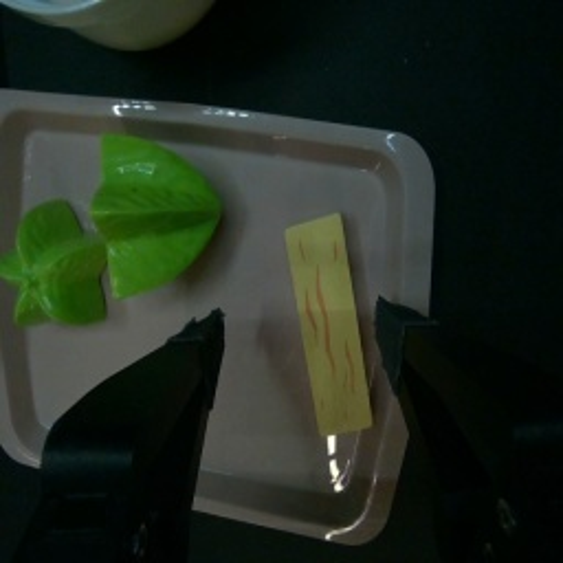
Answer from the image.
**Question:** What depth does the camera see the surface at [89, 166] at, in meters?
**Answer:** ~0.186 m

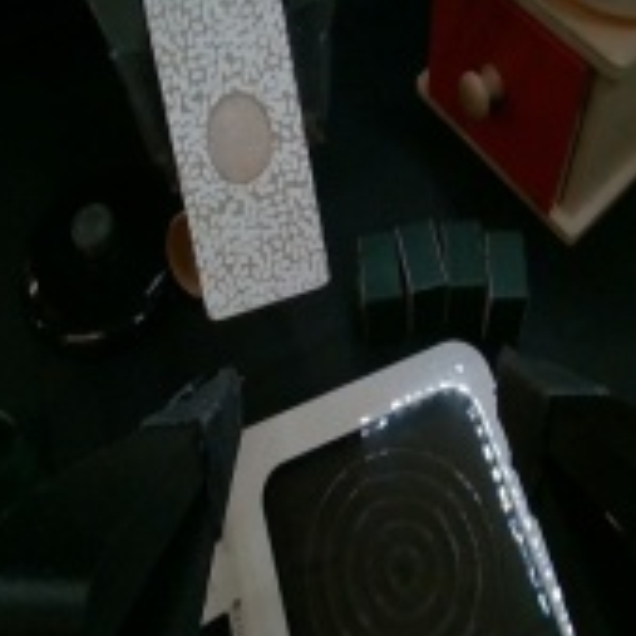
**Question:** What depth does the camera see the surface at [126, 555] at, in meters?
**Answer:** ~0.083 m

